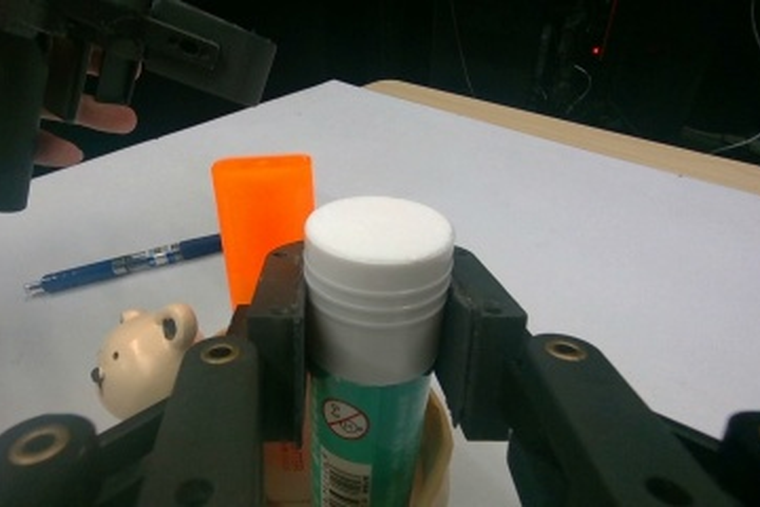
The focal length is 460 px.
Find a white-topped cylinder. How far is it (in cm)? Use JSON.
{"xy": [378, 250], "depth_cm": 7.8}
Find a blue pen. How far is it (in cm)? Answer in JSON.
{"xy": [197, 248], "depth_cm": 29.7}
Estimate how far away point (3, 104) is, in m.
0.191
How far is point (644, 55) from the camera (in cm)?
144.1
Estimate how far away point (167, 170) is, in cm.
41.5
